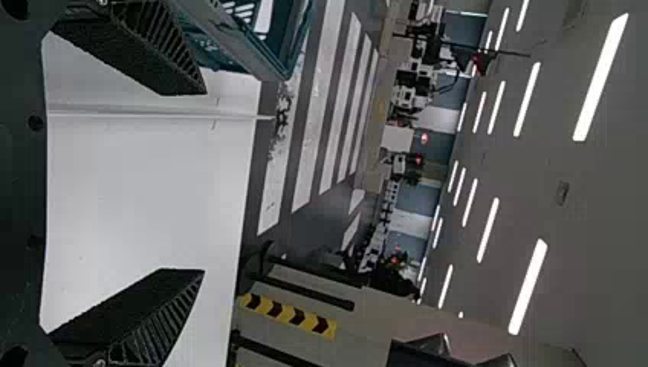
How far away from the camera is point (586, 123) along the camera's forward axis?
3398 millimetres

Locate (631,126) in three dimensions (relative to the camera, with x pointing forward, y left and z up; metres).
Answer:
(2.689, -2.518, 0.457)

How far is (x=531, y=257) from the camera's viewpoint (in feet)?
13.053

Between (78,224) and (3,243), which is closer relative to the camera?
(3,243)

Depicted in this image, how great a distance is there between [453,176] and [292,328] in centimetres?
1102.4

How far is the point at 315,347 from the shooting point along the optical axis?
253.0 centimetres

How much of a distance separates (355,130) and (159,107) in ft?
17.473

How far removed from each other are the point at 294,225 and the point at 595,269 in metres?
2.729

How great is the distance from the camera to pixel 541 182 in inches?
165.73

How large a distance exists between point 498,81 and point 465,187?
9.692 ft

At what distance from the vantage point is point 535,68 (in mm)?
5446

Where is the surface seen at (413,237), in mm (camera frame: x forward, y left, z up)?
(14472, -3894, -2441)

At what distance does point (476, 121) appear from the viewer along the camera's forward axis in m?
10.273

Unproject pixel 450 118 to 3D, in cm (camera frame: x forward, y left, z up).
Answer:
(1380.8, -525.4, 265.3)

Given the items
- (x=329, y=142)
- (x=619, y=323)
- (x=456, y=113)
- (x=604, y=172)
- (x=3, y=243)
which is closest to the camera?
(x=3, y=243)

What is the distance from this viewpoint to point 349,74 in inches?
171.02

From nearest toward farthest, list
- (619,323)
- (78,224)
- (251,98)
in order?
(78,224)
(251,98)
(619,323)

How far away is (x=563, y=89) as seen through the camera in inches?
166.66

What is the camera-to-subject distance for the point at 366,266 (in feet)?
31.413

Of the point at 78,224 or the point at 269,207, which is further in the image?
the point at 269,207

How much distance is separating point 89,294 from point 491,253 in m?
6.159

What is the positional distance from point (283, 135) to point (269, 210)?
2.131ft

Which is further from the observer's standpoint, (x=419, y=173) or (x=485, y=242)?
(x=419, y=173)
